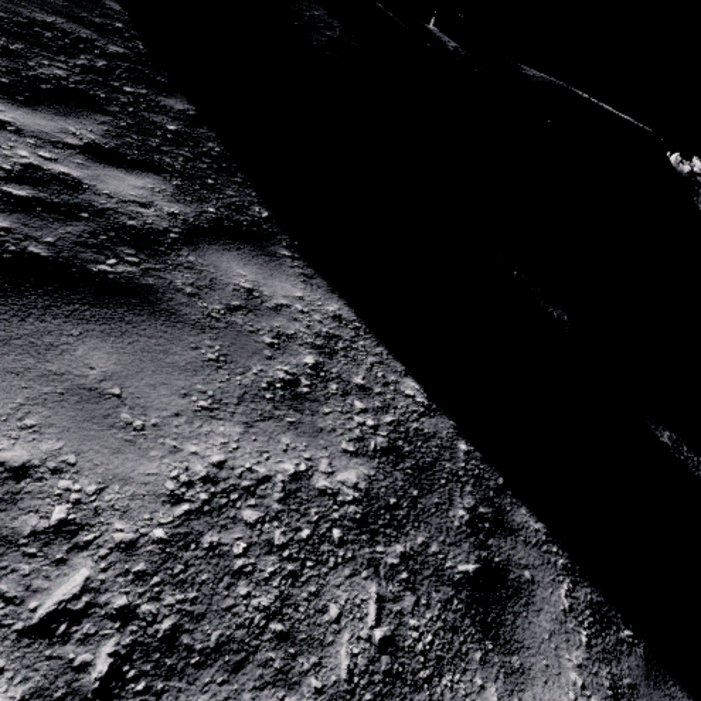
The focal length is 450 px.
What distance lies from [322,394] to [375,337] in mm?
975

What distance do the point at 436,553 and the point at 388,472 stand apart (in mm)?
462

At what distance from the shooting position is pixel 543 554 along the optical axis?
2509mm

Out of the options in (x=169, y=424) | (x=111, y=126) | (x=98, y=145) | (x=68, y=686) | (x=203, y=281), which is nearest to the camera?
(x=68, y=686)

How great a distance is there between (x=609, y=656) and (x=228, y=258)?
3278 millimetres

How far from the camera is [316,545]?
1865 millimetres

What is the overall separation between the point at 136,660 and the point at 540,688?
1.63 meters

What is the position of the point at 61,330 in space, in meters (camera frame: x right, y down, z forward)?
(-1.37, -0.09, 2.09)

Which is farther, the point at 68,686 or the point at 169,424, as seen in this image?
the point at 169,424

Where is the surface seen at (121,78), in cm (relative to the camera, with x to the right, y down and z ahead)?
(-244, -287, 486)

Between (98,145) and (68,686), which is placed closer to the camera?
(68,686)

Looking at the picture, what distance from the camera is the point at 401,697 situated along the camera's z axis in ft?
5.15

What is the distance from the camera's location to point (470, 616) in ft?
6.47

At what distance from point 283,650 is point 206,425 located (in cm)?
99

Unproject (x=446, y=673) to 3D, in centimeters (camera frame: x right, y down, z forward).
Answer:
(37, 126, 172)

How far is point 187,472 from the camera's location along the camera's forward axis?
6.01 feet

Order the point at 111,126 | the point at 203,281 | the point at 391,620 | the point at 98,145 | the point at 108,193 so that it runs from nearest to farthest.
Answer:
the point at 391,620 → the point at 203,281 → the point at 108,193 → the point at 98,145 → the point at 111,126

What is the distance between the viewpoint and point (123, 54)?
535 centimetres

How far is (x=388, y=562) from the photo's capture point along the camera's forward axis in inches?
77.7

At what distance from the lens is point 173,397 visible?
6.90ft

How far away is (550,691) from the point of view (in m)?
1.88

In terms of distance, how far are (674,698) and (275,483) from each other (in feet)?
7.25

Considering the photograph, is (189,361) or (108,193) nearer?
(189,361)
